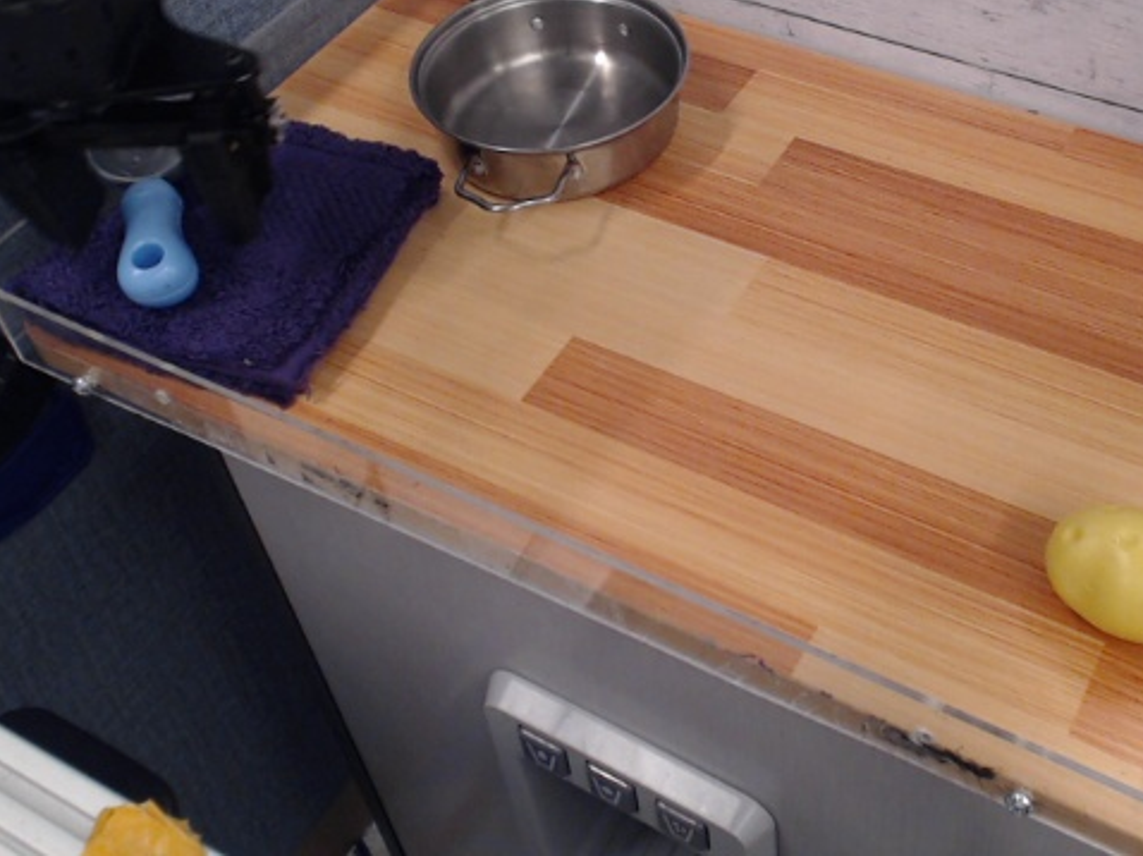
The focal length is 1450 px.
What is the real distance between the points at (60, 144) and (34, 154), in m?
0.010
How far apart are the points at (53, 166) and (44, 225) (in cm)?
1.9
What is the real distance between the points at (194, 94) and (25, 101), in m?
0.045
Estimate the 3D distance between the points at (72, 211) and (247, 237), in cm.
5.7
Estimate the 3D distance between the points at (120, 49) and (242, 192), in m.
0.052
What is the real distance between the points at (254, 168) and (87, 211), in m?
0.057
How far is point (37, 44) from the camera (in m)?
0.389
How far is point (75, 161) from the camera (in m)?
0.455
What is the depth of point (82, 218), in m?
0.458
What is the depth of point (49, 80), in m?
0.400
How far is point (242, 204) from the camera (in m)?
0.435
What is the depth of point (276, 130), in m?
0.425
